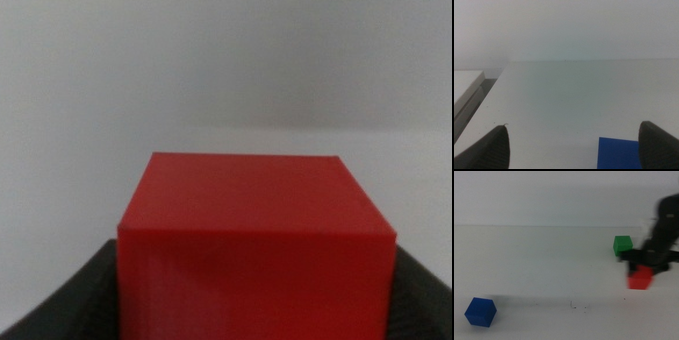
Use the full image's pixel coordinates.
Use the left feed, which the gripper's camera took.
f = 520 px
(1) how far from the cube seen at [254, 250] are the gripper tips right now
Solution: Close to 0.7 in.
